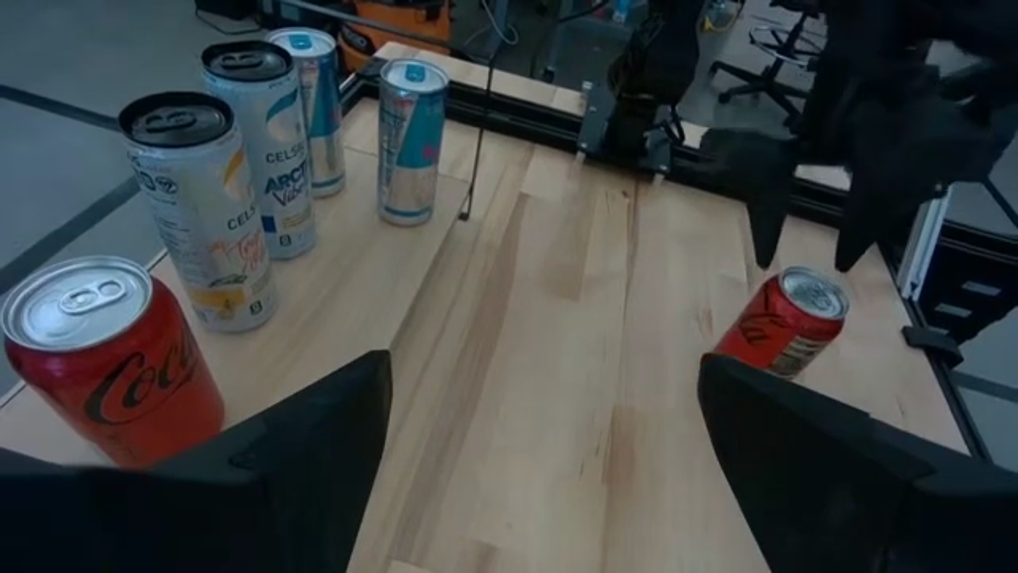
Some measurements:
### How broad is the white can at (185, 145)? Give it in millimeters. Return JSON.
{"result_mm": 54}

### depth of the white can at (185, 145)
Give it in millimeters. Return JSON.
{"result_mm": 261}

### What depth would a depth sensor at the camera report for the red can at (101, 347)? Give it in millimeters. Return JSON.
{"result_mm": 215}

### What size is the white can at (185, 145) along its longest edge? Give it in millimeters. Return JSON.
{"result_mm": 157}

### Length of the straight line joining the red can at (101, 347) and the white can at (185, 145)? Give it in millimeters. Return JSON.
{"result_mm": 108}

